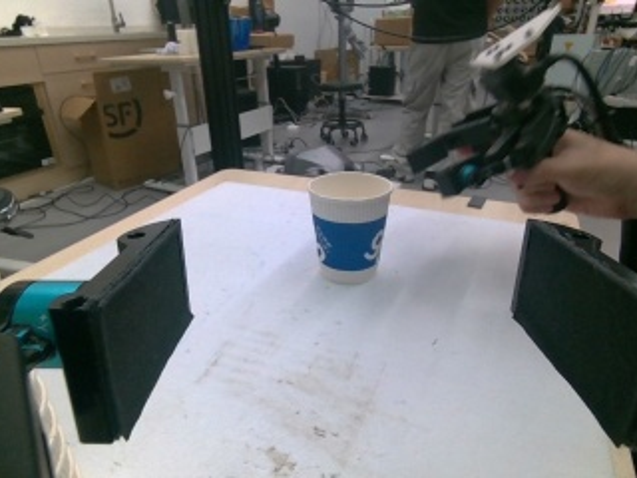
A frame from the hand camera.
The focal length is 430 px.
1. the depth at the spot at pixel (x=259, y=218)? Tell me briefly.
About 57.2 cm.
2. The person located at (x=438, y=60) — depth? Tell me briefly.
Approximately 214.9 cm.
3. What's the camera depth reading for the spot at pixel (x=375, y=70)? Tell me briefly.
Roughly 444.8 cm from the viewpoint.
